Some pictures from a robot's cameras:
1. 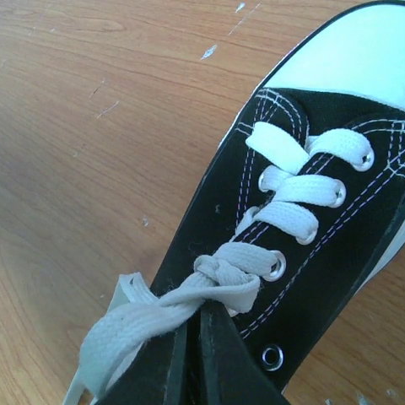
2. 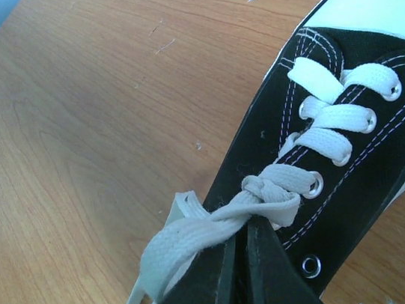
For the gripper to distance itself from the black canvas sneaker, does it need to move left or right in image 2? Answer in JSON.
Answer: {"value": "left"}
